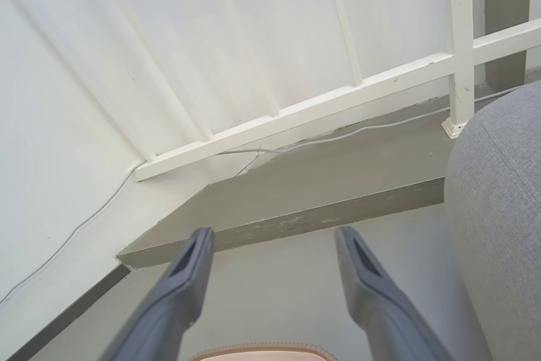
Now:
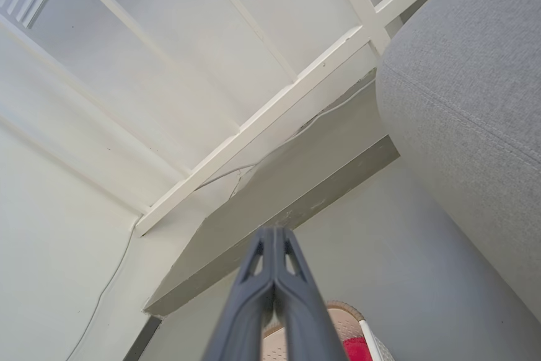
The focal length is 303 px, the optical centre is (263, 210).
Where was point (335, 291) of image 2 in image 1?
[318, 320]
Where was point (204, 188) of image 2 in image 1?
[217, 155]
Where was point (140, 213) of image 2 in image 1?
[144, 158]
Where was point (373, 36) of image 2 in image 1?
[459, 71]
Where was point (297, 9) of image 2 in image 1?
[386, 5]
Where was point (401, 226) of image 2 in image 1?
[409, 282]
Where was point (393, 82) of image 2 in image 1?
[488, 154]
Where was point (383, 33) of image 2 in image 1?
[470, 72]
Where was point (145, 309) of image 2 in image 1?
[118, 256]
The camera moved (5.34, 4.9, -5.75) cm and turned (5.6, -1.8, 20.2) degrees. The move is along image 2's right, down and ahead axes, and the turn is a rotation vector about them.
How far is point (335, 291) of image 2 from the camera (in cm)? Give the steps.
In image 1: (318, 320)
Lens distortion: small
Corrected for the turn = (318, 320) rotated by (-5.6, 1.8, -20.2) degrees = (372, 326)
Parallax in x = 372 - 335 = 37 px
Pixels from centre = 372 - 263 = 109 px
Depth = (focal length × move right - pixels from centre × move ahead) / parallax = (303 × 5.34 - 109 × (-5.75)) / 37 = (1618.02 - (-626.75)) / 37 = 2244.77 / 37 = 60.7 cm
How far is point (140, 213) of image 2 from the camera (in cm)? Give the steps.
In image 1: (144, 158)
Lens distortion: small
Corrected for the turn = (144, 158) rotated by (-5.6, 1.8, -20.2) degrees = (150, 230)
Parallax in y = 230 - 213 = 17 px
Pixels from centre = 230 - 210 = 20 px
Depth = (focal length × move down - pixels from centre × move ahead) / parallax = (303 × 4.9 - 20 × (-5.75)) / 17 = (1484.7 - (-115)) / 17 = 1599.7 / 17 = 94.1 cm
